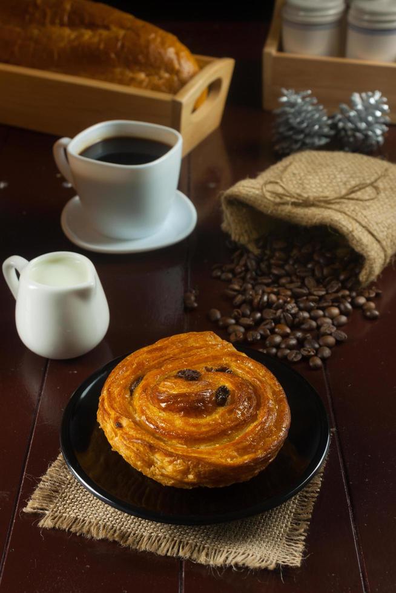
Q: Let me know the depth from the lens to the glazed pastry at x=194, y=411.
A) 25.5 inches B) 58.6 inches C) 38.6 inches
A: A)
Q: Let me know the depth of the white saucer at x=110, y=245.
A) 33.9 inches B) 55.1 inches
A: A)
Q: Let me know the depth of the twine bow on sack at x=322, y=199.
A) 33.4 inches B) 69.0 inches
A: A)
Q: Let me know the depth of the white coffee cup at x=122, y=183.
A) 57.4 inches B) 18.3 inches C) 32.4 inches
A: C)
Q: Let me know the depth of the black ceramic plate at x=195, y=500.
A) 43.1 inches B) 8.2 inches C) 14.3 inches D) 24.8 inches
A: D)
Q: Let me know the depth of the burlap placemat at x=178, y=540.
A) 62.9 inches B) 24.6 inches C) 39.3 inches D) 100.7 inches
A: B)
